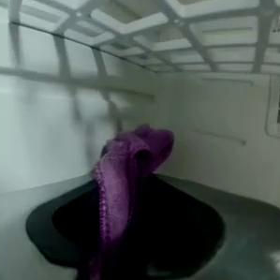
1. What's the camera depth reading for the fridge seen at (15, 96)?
6.1 cm
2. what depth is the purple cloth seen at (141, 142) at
9.3 cm
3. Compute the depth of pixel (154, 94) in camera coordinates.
16.0 cm
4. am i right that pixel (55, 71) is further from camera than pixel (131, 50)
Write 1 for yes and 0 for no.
0
